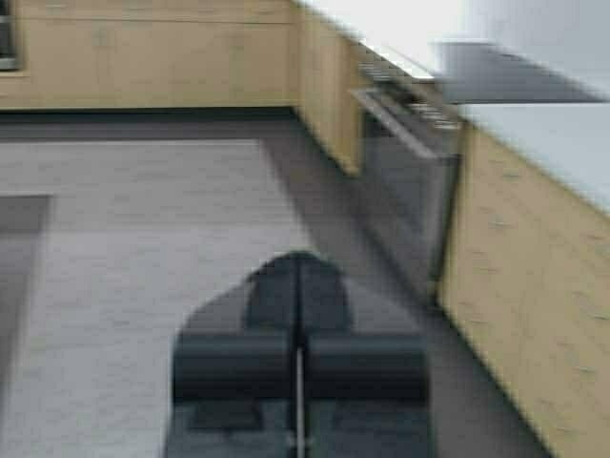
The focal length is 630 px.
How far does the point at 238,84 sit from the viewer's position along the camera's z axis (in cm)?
335.4

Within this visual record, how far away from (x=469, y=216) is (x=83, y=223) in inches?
59.06

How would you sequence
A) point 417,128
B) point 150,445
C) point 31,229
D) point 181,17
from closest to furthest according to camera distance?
point 150,445 < point 417,128 < point 31,229 < point 181,17

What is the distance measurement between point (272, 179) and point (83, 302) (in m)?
1.153

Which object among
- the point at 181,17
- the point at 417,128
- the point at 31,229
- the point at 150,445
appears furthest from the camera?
the point at 181,17

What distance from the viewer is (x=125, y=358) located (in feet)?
6.059

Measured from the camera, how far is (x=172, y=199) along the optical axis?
2688mm

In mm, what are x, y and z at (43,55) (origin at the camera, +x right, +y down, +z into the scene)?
(-1265, -913, 3022)

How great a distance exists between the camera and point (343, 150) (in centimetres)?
284.2

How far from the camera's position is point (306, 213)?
2.675m

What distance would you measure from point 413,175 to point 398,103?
0.815ft

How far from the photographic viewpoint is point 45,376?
176.2 cm

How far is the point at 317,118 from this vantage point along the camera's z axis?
310.8 centimetres

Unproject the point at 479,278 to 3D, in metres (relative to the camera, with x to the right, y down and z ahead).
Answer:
(0.483, 0.088, 1.780)

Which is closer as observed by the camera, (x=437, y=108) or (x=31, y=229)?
(x=437, y=108)

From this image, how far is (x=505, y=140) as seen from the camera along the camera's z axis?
1572 millimetres

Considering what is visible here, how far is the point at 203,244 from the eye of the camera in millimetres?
2401

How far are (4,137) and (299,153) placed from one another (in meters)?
1.462

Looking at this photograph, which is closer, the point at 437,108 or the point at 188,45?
the point at 437,108

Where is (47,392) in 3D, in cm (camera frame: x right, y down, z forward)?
(-70.6, 39.6, 171.1)

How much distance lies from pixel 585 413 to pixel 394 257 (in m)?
0.989

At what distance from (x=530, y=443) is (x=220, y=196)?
1630mm

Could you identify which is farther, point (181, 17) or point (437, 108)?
point (181, 17)
